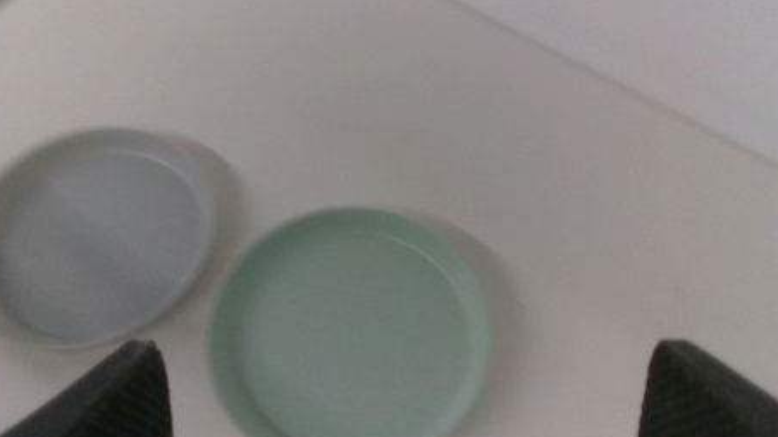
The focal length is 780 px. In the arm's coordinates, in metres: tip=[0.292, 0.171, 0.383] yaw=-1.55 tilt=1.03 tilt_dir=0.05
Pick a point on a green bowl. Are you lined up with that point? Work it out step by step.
Green bowl: at (351, 336)
Spot straight below the gripper: below the image
Error right in the image ≈ -0.037 m
Error up in the image ≈ 0.207 m
Image right, in the arm's axes = (cos(yaw), sin(yaw)) = (cos(-1.55), sin(-1.55)) = (0.021, -1.000)
Image up, in the arm's axes = (-sin(yaw), cos(yaw)) = (1.000, 0.021)
Move = error right × image right + error up × image up = -0.037 × (0.021, -1.000) + 0.207 × (1.000, 0.021) = (0.206, 0.041) m
New position = tip + move = (0.292, 0.171) + (0.206, 0.041) = (0.498, 0.212) m
Distance to move = √(0.206² + 0.041²) = 0.210 m
Lined up (within 0.02 m)? 0.210 ≥ 0.02, so no
